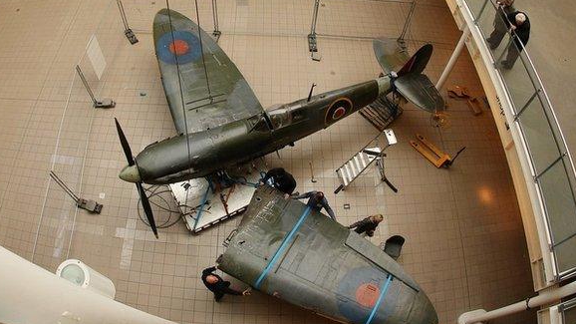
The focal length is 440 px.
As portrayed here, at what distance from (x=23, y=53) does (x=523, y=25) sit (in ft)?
40.2

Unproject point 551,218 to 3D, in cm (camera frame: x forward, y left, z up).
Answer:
(641, -384, -83)

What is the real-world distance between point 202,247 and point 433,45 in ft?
28.8

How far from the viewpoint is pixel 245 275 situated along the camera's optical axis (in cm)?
775

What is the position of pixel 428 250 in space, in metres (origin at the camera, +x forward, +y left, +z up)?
(9.48, -3.03, -1.92)

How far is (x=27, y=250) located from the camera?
9055mm

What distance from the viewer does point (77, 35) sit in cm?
1243

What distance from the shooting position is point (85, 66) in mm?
10974

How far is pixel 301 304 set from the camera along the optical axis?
7.70 meters

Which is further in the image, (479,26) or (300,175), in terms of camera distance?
(300,175)

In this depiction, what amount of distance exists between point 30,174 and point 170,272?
4194 mm

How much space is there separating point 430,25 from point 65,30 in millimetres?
10722

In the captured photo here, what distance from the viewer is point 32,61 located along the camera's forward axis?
39.0ft

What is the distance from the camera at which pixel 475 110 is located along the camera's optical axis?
11.4m

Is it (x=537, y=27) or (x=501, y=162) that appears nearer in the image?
(x=537, y=27)

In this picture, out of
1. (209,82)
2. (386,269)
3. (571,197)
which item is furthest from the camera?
(209,82)

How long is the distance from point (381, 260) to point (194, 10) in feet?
30.3

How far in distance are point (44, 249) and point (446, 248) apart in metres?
8.52

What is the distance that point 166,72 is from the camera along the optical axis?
32.8ft

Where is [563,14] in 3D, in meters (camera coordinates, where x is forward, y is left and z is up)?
(9.35, -5.83, 3.12)

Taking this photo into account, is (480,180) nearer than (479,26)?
No

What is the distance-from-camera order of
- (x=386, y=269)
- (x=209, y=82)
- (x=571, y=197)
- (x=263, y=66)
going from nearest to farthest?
(x=571, y=197) < (x=386, y=269) < (x=209, y=82) < (x=263, y=66)

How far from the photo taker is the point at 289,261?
25.8ft
